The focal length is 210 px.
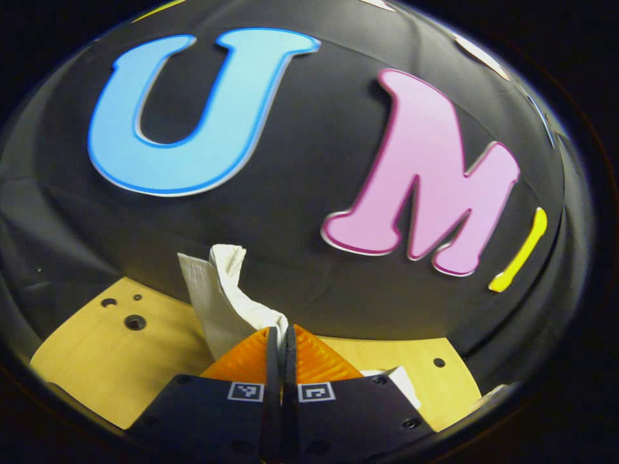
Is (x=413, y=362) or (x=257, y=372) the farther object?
(x=413, y=362)

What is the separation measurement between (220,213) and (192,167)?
7.6 cm

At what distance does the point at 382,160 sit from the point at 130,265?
514 mm

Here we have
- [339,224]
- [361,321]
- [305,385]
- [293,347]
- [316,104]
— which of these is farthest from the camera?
[361,321]

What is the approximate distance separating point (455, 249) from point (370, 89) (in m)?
0.294

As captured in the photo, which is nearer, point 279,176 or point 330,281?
point 279,176

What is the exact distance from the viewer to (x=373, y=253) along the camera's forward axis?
10.97 inches

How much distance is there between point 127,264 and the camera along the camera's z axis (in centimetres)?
31.6

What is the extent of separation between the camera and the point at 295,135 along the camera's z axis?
0.653 ft

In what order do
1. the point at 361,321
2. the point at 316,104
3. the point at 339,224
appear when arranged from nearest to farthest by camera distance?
the point at 316,104 < the point at 339,224 < the point at 361,321

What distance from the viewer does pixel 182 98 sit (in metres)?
0.160

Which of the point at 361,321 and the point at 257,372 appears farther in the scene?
the point at 361,321

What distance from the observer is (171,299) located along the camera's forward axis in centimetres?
40.9

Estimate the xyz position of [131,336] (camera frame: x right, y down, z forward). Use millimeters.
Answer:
(-357, 250, 249)

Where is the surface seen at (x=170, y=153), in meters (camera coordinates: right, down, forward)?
(-0.165, -0.112, 0.192)

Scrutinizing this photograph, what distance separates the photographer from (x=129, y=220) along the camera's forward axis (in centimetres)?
24.4

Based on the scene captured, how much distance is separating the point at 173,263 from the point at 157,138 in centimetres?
23.8

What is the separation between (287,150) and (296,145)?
0.49 inches

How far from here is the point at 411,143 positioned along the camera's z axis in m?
0.201

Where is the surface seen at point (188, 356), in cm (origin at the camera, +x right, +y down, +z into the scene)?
(-22.7, 28.2, 28.2)

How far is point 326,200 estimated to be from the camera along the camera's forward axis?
238 millimetres

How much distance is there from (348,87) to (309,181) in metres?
0.134

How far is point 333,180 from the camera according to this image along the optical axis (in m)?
0.227
